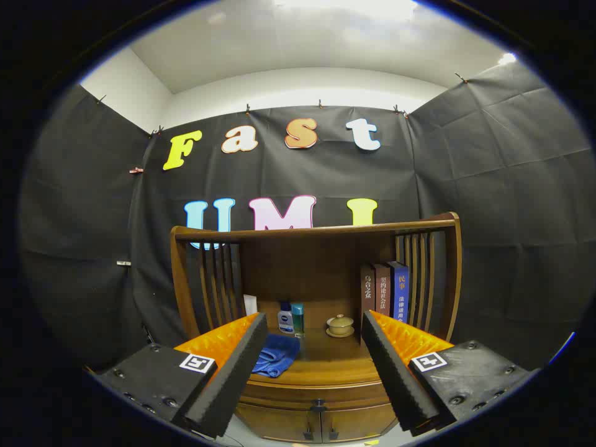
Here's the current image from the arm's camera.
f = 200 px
* **point (206, 236) depth estimate:** 344 mm
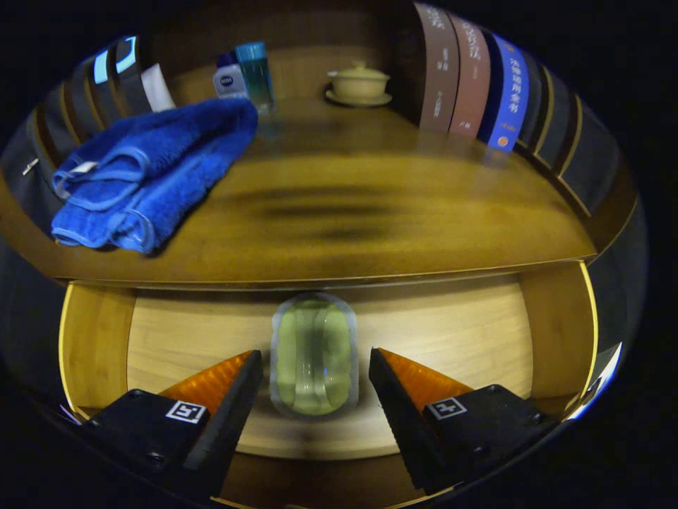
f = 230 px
* **the saucer near (359, 102) depth estimate:** 226 mm
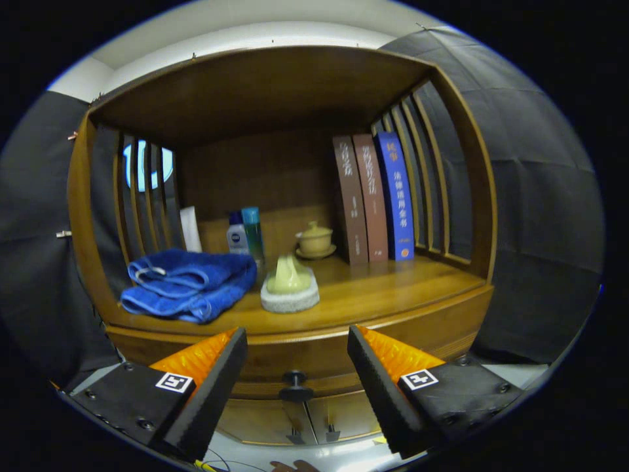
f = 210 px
* **the drawer near (299, 364) depth estimate:** 179 mm
